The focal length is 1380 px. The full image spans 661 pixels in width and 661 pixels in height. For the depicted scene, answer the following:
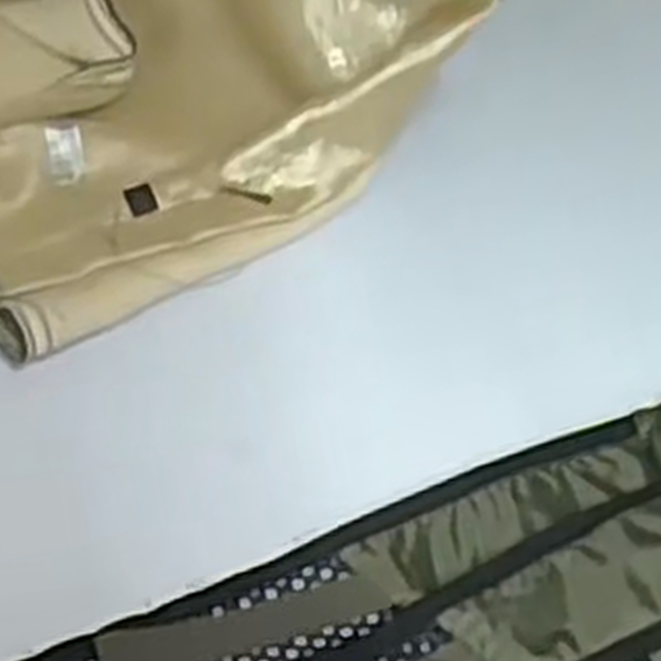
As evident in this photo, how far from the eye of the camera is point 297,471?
632mm

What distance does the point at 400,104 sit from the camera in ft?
2.343

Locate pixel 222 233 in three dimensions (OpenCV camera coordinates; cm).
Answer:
(-5.7, -5.1, 72.8)

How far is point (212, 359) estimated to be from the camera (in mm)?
670

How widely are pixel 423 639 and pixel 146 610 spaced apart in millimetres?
119

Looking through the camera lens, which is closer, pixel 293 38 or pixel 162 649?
pixel 162 649

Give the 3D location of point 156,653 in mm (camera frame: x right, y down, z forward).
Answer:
(-72, 134, 567)

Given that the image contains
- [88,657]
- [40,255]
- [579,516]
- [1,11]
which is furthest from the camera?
[1,11]

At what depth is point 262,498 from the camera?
0.620 m

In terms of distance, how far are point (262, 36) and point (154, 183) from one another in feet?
0.324

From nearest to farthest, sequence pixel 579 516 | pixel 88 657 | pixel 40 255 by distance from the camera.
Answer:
pixel 88 657 → pixel 579 516 → pixel 40 255

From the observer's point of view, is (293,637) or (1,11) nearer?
(293,637)

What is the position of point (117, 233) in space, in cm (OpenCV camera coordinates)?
(-11.0, -5.0, 71.3)

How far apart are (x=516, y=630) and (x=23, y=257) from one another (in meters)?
0.309

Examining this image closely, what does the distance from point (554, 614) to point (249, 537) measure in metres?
0.135

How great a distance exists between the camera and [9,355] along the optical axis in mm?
665

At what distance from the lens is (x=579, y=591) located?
584mm

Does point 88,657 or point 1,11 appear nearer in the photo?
point 88,657

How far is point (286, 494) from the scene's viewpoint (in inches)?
24.54

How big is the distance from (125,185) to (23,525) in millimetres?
212

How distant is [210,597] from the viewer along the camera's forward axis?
588 mm

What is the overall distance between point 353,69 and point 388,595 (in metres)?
0.292

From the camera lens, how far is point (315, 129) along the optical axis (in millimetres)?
732
